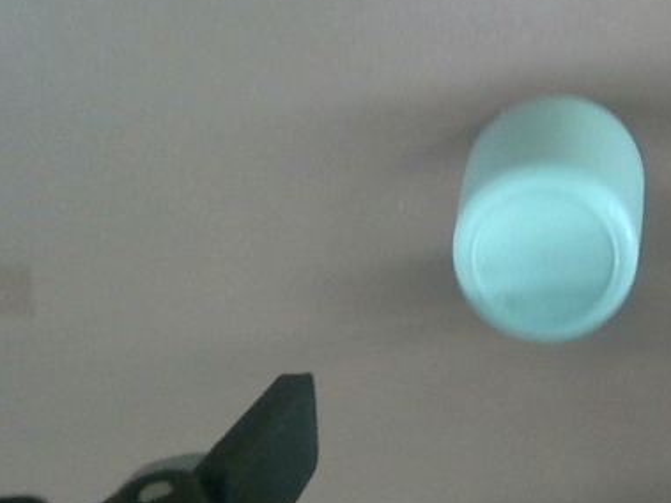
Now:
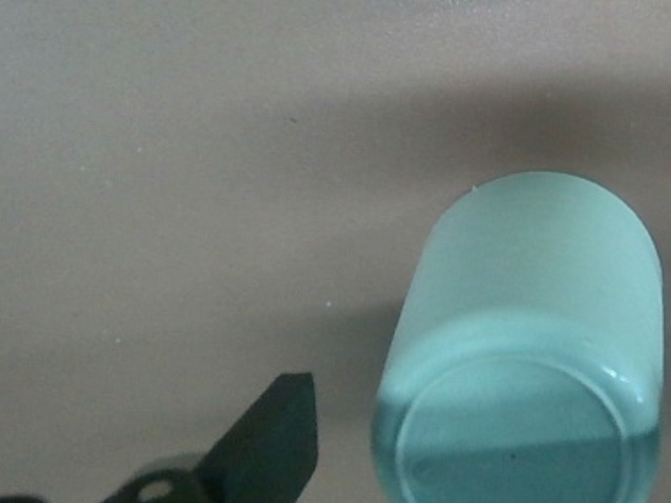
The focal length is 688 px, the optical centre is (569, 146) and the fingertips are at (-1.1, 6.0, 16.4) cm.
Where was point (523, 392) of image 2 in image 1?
[548, 216]
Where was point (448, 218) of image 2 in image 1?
[485, 134]
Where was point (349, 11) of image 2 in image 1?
out of view
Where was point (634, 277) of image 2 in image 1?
[620, 158]
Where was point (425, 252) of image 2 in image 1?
[470, 157]
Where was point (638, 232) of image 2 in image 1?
[624, 134]
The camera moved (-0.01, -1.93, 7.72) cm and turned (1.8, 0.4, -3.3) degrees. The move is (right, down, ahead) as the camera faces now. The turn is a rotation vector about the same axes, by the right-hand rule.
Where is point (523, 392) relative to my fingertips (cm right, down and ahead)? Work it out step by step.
Same point in image 1: (548, 216)
Lens distortion: small
Without the rotation = (548, 216) rotated by (-1.8, -0.4, 3.3) degrees = (538, 236)
Parallax in y = 236 - 392 = -156 px
Pixels from centre = 236 - 146 = 90 px
Depth = (focal length * move down - pixels from centre * move ahead) / parallax = (688 * (-1.93) - 90 * 7.72) / (-156) = (-1327.84 - 694.8) / (-156) = -2022.64 / (-156) = 13.0 cm
Right of the camera = (x - centre x) * depth / focal length = (523 - 569) * 13.0 / 688 = -0.9 cm
Down from the camera = (y - centre y) * depth / focal length = (392 - 146) * 13.0 / 688 = 4.6 cm
Offset = (right, down, depth) - fingertips = (-0.9, 4.6, 13.0) - (-1.1, 6.0, 16.4) = (0.2, -1.4, -3.4) cm
Between the fingers? maybe
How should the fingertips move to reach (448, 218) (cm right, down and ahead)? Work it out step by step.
Same point in image 1: (485, 134)
Lens distortion: small
Without the rotation = (485, 134) rotated by (-1.8, -0.4, 3.3) degrees = (480, 151)
Parallax in y = 151 - 218 = -67 px
Pixels from centre = 151 - 146 = 5 px
Depth = (focal length * move down - pixels from centre * move ahead) / parallax = (688 * (-1.93) - 5 * 7.72) / (-67) = (-1327.84 - 38.6) / (-67) = -1366.44 / (-67) = 20.4 cm
Right of the camera = (x - centre x) * depth / focal length = (448 - 569) * 20.4 / 688 = -3.6 cm
Down from the camera = (y - centre y) * depth / focal length = (218 - 146) * 20.4 / 688 = 2.1 cm
Offset = (right, down, depth) - fingertips = (-3.6, 2.1, 20.4) - (-1.1, 6.0, 16.4) = (-2.5, -3.9, 4.0) cm
Between the fingers? no
